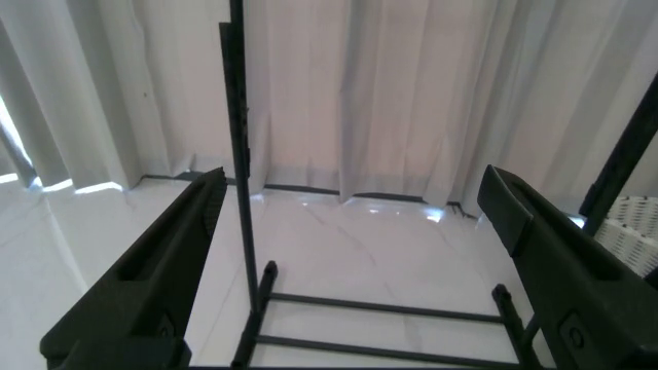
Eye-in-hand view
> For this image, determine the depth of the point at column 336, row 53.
The camera is 121.3 cm from the point at column 336, row 53.
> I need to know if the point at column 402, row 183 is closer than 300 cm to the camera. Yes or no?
Yes.
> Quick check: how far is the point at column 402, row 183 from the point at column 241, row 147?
I'd say 101.8 cm.
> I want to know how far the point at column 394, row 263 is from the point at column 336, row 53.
Approximately 77.8 cm.
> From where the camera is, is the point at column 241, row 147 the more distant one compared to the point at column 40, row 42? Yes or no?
No.
